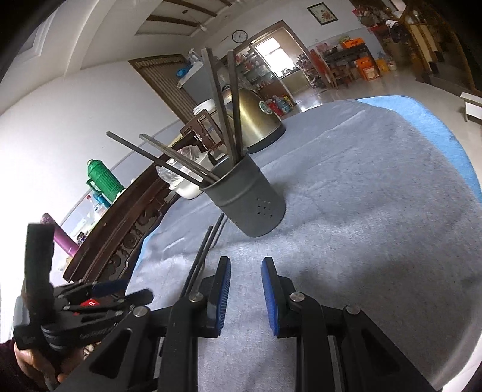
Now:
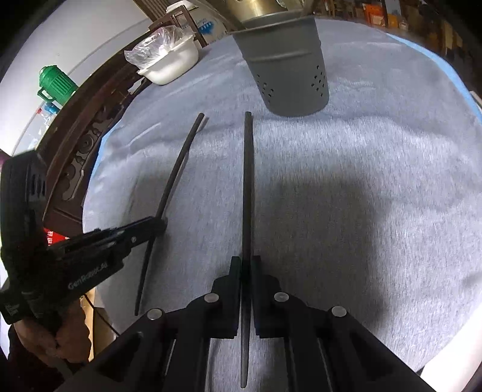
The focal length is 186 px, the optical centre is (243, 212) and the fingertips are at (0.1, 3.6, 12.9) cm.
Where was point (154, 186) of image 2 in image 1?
[176, 287]
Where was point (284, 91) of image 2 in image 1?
[242, 222]
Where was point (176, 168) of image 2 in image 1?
[190, 274]
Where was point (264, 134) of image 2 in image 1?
[236, 253]
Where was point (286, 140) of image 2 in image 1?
[247, 257]
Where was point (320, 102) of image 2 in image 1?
[272, 222]
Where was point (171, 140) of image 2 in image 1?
[188, 253]
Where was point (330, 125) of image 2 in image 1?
[274, 241]
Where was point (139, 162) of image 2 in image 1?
[168, 266]
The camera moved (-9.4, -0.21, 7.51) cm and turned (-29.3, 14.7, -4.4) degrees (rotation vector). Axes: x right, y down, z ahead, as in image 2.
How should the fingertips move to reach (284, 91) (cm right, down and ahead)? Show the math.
Match in image 1: (242, 222)
Lens distortion: too large to triangulate
Estimated depth ≈ 13.6 cm
Right of the camera ≈ 3.6 cm
Down from the camera ≈ -10.8 cm
From the fingertips = (right, down, depth) - fingertips = (3.6, -10.8, 13.6) - (0.1, 3.6, 12.9) = (3.5, -14.4, 0.7) cm
Between the fingers? no
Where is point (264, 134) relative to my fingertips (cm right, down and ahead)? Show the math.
Match in image 1: (236, 253)
Lens distortion: small
Without the rotation = (236, 253) rotated by (29.3, -14.7, 4.4) degrees = (185, 152)
Shift in x = 185 - 264 = -79 px
Pixels from centre = 185 - 243 = -58 px
Depth = (focal length · move right - pixels from centre · move ahead) / shift = (186 · (-9.4) - (-58) · 7.51) / (-79) = (-1748.4 - (-435.58)) / (-79) = -1312.82 / (-79) = 16.6 cm
Right of the camera ≈ 2.0 cm
Down from the camera ≈ -7.5 cm
From the fingertips = (right, down, depth) - fingertips = (2.0, -7.5, 16.6) - (0.1, 3.6, 12.9) = (1.9, -11.1, 3.7) cm
Between the fingers? no
